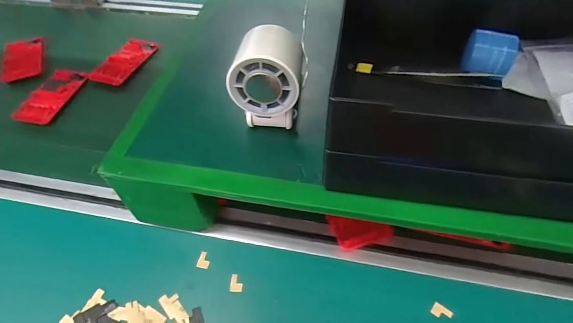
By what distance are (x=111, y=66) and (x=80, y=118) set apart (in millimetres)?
102

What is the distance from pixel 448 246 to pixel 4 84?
0.70 metres

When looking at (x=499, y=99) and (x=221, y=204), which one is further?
(x=221, y=204)

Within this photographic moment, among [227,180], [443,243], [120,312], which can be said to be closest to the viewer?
[227,180]

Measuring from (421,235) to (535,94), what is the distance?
0.623 feet

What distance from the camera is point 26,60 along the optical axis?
583 millimetres

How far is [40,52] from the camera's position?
0.61 m

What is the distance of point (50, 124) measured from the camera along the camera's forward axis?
1.708ft

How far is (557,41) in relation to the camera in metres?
0.31

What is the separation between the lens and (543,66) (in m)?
0.30

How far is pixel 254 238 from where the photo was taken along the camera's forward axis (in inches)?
16.63

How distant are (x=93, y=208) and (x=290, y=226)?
239mm

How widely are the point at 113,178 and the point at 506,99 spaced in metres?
0.36

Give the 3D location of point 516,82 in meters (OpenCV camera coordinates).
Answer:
(0.194, -0.067, 0.299)

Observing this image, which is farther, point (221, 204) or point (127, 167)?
point (221, 204)

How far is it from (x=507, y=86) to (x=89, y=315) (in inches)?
17.67

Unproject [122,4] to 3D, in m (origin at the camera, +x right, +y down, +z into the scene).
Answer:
(-0.333, -0.319, 0.721)

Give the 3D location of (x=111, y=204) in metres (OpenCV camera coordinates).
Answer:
(-0.217, 0.053, 0.440)

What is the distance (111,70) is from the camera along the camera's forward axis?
1.899ft

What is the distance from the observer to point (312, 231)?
1.407 feet

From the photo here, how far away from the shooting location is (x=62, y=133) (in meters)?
0.53

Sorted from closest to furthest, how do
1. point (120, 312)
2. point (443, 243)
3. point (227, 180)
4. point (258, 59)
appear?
point (258, 59) < point (227, 180) < point (120, 312) < point (443, 243)

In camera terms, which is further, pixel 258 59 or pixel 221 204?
pixel 221 204
